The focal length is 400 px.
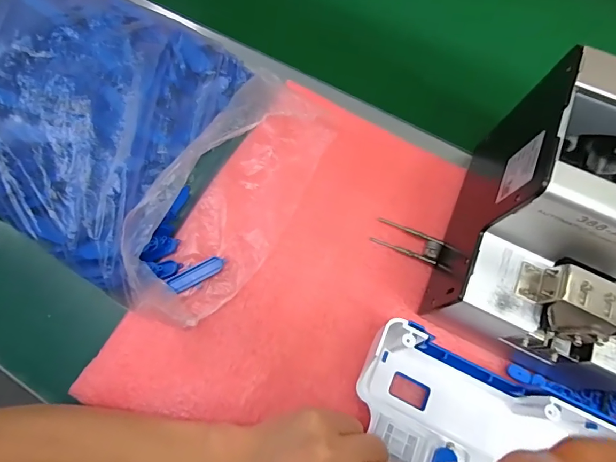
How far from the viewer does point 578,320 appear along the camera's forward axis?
0.279 meters

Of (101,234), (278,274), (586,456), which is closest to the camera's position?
(586,456)

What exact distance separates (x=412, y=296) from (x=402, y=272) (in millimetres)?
21

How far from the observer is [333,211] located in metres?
0.363

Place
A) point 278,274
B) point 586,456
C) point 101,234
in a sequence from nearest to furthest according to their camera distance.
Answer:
point 586,456 < point 101,234 < point 278,274

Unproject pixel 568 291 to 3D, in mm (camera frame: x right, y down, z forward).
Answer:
(155, 35, 267)

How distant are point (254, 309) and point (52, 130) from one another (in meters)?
0.233

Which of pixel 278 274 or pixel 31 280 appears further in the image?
pixel 31 280

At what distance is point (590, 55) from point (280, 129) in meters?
0.239

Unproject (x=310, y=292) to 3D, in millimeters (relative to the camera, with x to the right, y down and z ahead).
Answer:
(0, 51, 344)

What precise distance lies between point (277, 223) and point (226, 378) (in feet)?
0.434

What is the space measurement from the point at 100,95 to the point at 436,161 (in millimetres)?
319

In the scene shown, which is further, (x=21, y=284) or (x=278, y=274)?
(x=21, y=284)

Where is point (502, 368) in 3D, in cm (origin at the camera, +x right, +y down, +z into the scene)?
(14.9, 10.6, 34.2)

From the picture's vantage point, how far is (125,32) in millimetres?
360

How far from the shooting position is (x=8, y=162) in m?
0.300

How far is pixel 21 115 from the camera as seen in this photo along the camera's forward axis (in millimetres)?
311

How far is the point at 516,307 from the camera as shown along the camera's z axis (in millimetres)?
282

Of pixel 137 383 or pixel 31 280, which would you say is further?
pixel 31 280

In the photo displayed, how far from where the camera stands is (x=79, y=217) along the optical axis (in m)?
0.305

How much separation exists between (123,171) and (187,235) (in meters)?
0.079

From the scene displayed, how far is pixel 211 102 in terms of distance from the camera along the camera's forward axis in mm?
369

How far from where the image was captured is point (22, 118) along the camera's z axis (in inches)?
12.23
